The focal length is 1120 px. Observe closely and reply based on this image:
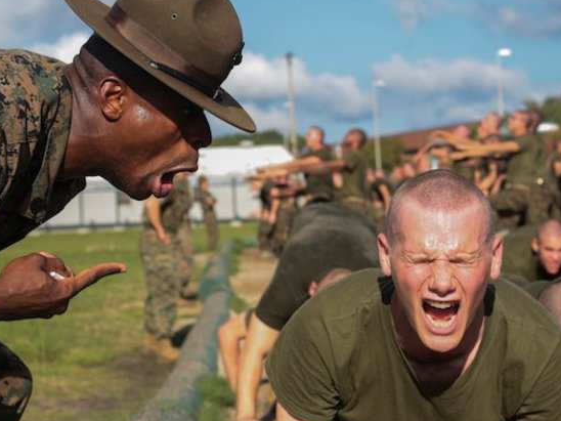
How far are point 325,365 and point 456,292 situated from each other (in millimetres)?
567

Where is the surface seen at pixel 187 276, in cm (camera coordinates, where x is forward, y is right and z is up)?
(1334, -110, -78)

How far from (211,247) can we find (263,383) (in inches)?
734

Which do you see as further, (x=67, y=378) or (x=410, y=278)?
(x=67, y=378)

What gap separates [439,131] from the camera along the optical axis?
1224 centimetres

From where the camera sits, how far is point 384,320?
3.86 metres

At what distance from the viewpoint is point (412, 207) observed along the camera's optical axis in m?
3.67

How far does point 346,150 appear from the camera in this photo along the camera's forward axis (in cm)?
1365

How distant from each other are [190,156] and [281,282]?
10.4ft

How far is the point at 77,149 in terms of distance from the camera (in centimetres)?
321

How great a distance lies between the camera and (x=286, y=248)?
21.9 ft

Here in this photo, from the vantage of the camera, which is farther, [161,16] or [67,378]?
[67,378]

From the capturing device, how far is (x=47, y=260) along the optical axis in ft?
10.1

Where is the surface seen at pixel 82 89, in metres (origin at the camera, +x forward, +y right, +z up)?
(3.20, -0.57, 0.34)

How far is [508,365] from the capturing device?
3.76m

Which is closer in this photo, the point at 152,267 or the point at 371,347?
the point at 371,347

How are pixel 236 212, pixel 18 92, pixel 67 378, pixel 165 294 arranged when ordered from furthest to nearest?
pixel 236 212 > pixel 165 294 > pixel 67 378 > pixel 18 92

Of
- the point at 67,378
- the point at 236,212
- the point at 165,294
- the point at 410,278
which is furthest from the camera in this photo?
the point at 236,212

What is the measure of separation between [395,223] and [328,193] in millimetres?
8962

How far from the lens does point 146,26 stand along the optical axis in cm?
324

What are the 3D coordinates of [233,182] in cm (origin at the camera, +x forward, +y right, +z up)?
(5343, -222, 132)

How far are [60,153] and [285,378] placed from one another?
1.24 metres

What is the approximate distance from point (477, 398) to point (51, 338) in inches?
347
